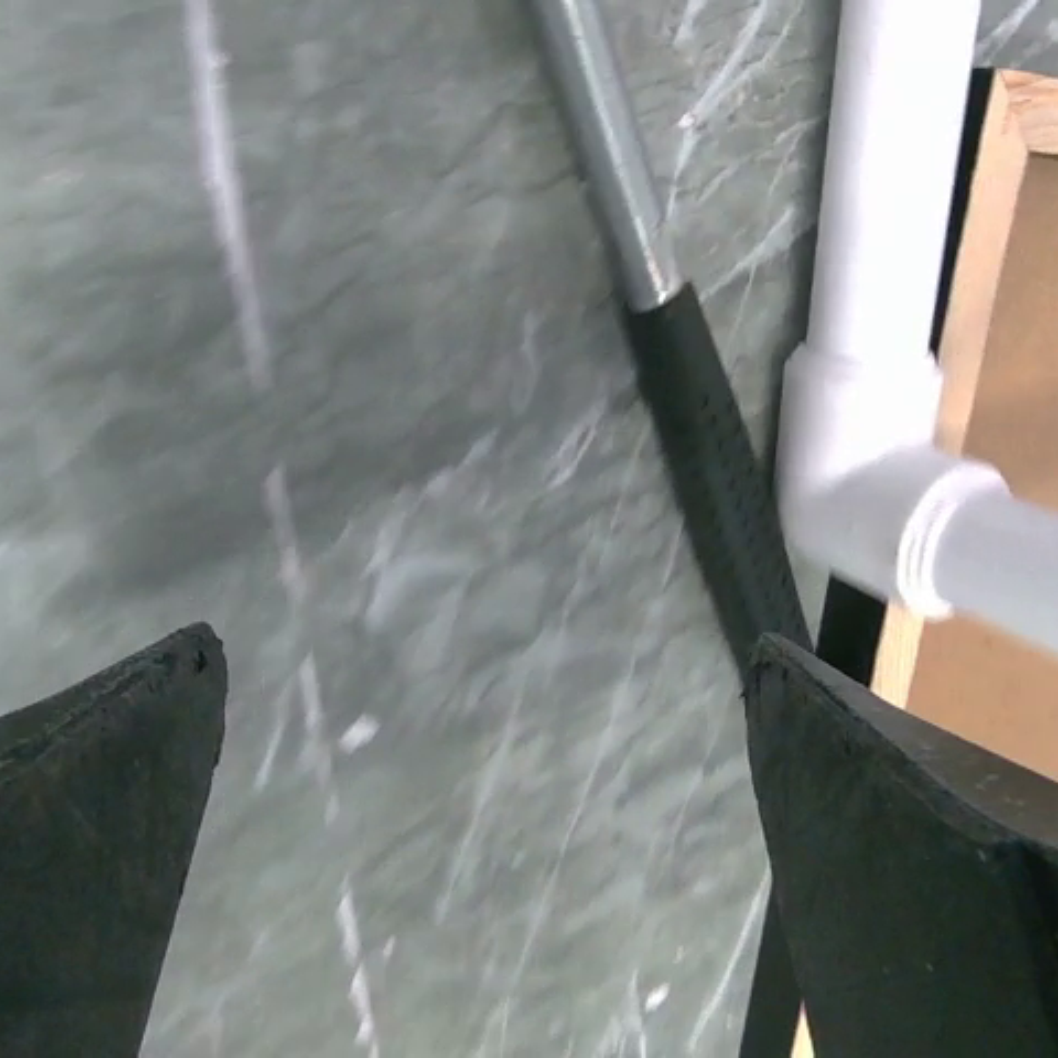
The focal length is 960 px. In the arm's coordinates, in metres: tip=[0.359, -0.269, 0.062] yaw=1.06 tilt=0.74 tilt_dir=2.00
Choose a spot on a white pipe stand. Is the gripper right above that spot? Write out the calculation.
White pipe stand: pixel (893, 221)
Spot straight below the gripper: (377, 555)
Offset right in the picture ≈ 0.100 m
Offset up in the picture ≈ 0.064 m
Picture right, in the arm's axes = (cos(yaw), sin(yaw)) = (cos(1.06), sin(1.06)) = (0.489, 0.872)
Picture up, in the arm's axes = (-sin(yaw), cos(yaw)) = (-0.872, 0.489)
Move = offset right · picture right + offset up · picture up = 0.100 · (0.489, 0.872) + 0.064 · (-0.872, 0.489) = (-0.007, 0.118) m
Target = tip + move = (0.359, -0.269) + (-0.007, 0.118) = (0.352, -0.151) m
Length of the move = √((-0.007)² + 0.118²) = 0.118 m
Lined up (within 0.02 m)? 0.118 ≥ 0.02, so no
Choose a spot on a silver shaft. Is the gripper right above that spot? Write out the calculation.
Silver shaft: pixel (591, 133)
Spot straight below the gripper: (377, 555)
Offset right in the picture ≈ 0.043 m
Offset up in the picture ≈ 0.079 m
Picture right, in the arm's axes = (cos(yaw), sin(yaw)) = (cos(1.06), sin(1.06)) = (0.489, 0.872)
Picture up, in the arm's axes = (-sin(yaw), cos(yaw)) = (-0.872, 0.489)
Move = offset right · picture right + offset up · picture up = 0.043 · (0.489, 0.872) + 0.079 · (-0.872, 0.489) = (-0.048, 0.076) m
Target = tip + move = (0.359, -0.269) + (-0.048, 0.076) = (0.311, -0.193) m
Length of the move = √((-0.048)² + 0.076²) = 0.090 m
Lined up (within 0.02 m)? 0.090 ≥ 0.02, so no
